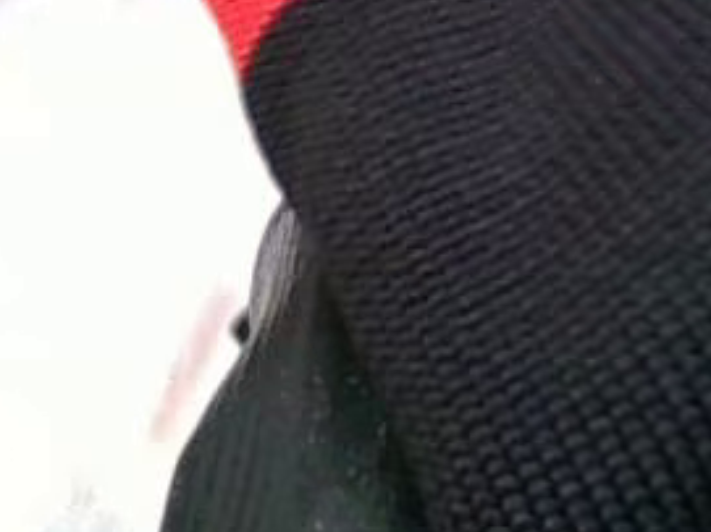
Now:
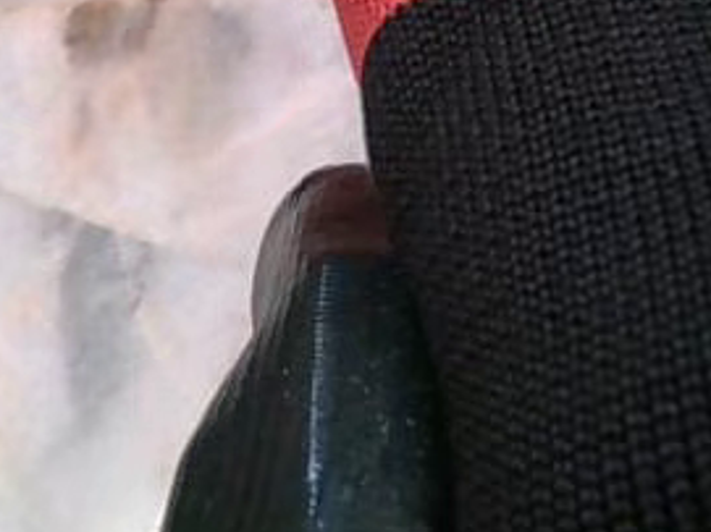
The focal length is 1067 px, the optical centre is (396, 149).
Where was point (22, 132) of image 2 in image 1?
hidden
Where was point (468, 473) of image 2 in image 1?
on the gripper
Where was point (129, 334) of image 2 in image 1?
hidden
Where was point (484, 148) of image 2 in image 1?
on the gripper
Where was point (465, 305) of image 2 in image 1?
on the gripper
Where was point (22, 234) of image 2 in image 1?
hidden
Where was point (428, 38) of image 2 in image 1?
on the gripper
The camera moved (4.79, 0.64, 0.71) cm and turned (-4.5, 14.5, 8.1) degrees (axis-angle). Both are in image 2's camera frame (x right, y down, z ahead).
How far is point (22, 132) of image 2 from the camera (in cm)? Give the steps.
Same point in image 1: hidden, so can't triangulate
Estimated depth ≈ 104.2 cm
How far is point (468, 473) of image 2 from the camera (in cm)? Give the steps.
Same point in image 1: it moves with the camera, so can't triangulate
Estimated depth ≈ 5.8 cm
